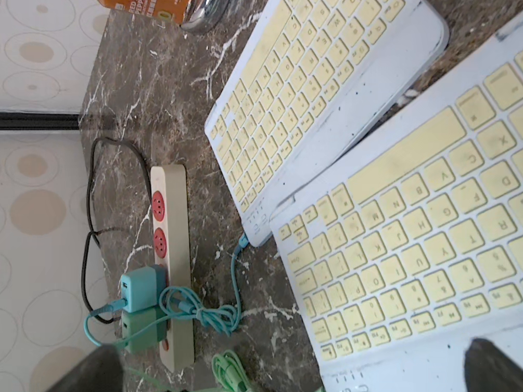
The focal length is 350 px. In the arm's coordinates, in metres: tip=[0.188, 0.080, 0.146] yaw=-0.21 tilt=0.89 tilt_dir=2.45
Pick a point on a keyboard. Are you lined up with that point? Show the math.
Keyboard: at (348, 33)
Where the gripper would land if it went straight down: (486, 244)
Error right in the image ~ -0.096 m
Error up in the image ~ 0.119 m
Image right, in the arm's axes = (cos(yaw), sin(yaw)) = (cos(-0.21), sin(-0.21)) = (0.978, -0.208)
Image up, in the arm's axes = (-sin(yaw), cos(yaw)) = (0.208, 0.978)
Move = error right * image right + error up * image up = -0.096 * (0.978, -0.208) + 0.119 * (0.208, 0.978) = (-0.069, 0.136) m
Goal = tip + move = (0.188, 0.080) + (-0.069, 0.136) = (0.119, 0.216) m
Length of the move = sqrt((-0.069)**2 + 0.136**2) = 0.153 m
Lined up (within 0.02 m)? 0.153 >= 0.02, so no
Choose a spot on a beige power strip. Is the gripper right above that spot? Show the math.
Beige power strip: at (168, 178)
Where the gripper would land if it went straight down: (486, 244)
Error right in the image ~ -0.360 m
Error up in the image ~ -0.006 m, after correcting for the viewing angle (in raw pixels, the point is above the landing spot)
Image right, in the arm's axes = (cos(yaw), sin(yaw)) = (cos(-0.21), sin(-0.21)) = (0.978, -0.208)
Image up, in the arm's axes = (-sin(yaw), cos(yaw)) = (0.208, 0.978)
Move = error right * image right + error up * image up = -0.360 * (0.978, -0.208) + (-0.006) * (0.208, 0.978) = (-0.353, 0.069) m
Goal = tip + move = (0.188, 0.080) + (-0.353, 0.069) = (-0.165, 0.149) m
Length of the move = sqrt((-0.353)**2 + 0.069**2) = 0.360 m
Lined up (within 0.02 m)? 0.360 >= 0.02, so no
